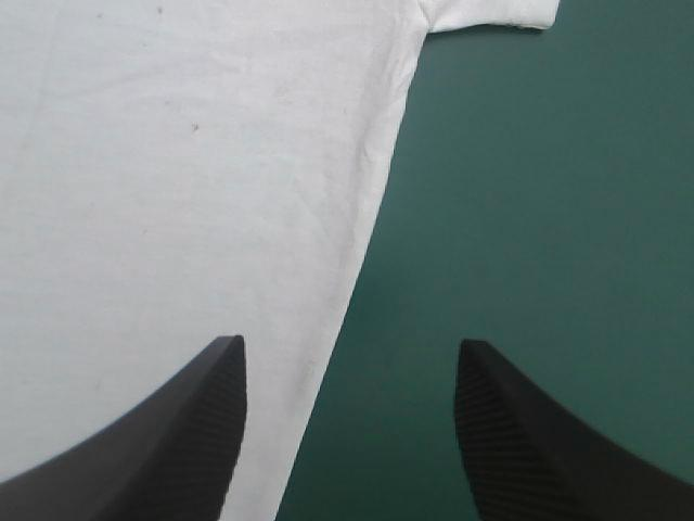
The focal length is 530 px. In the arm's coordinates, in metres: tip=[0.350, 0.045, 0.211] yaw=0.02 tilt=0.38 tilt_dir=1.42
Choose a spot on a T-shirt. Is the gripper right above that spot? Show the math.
T-shirt: pixel (196, 151)
Spot straight below the gripper: (328, 306)
Error right in the picture ≈ -0.061 m
Error up in the picture ≈ 0.069 m
Picture right, in the arm's axes = (cos(yaw), sin(yaw)) = (cos(0.02), sin(0.02)) = (1.000, 0.020)
Picture up, in the arm's axes = (-sin(yaw), cos(yaw)) = (-0.020, 1.000)
Move = error right · picture right + error up · picture up = -0.061 · (1.000, 0.020) + 0.069 · (-0.020, 1.000) = (-0.062, 0.068) m
Target = tip + move = (0.350, 0.045) + (-0.062, 0.068) = (0.288, 0.113) m
Length of the move = √((-0.062)² + 0.068²) = 0.092 m
Lined up (within 0.02 m)? 0.092 ≥ 0.02, so no
